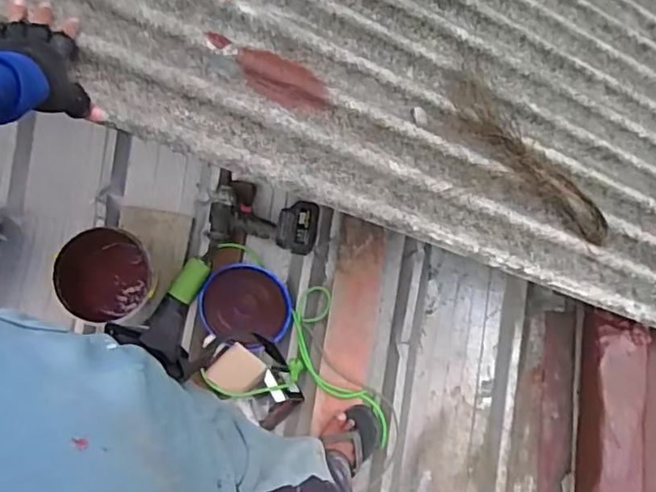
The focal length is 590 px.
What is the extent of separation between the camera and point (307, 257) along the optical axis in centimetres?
144.3

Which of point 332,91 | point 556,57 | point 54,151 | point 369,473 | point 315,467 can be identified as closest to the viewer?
point 315,467

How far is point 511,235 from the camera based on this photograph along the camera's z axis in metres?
1.029

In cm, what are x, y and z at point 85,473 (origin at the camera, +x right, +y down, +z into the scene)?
(-8.6, 8.1, 20.7)

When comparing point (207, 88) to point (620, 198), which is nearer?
point (207, 88)

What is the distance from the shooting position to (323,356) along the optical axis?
137.3 cm

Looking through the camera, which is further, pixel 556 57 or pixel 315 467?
pixel 556 57

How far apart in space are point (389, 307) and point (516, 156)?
0.590m

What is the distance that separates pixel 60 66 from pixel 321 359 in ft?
2.944

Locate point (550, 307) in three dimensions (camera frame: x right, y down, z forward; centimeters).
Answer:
(52.6, 14.6, 143.9)

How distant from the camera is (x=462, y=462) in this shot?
4.591 feet

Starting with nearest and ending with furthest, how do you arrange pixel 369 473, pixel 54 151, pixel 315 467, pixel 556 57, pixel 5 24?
pixel 315 467
pixel 5 24
pixel 556 57
pixel 369 473
pixel 54 151

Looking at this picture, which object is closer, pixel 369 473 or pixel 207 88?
pixel 207 88

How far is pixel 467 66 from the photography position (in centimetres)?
105.1

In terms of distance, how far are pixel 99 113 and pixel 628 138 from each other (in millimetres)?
1047

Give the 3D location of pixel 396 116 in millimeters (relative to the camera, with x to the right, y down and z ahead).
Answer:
(107, -206, 954)

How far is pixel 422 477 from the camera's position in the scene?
140.9cm

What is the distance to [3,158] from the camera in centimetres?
145.5

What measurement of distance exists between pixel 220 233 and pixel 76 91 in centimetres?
71.2

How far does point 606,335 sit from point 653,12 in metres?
0.771

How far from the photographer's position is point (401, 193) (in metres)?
0.929

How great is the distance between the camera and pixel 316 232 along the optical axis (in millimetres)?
1439

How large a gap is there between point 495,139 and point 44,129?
107.4 centimetres
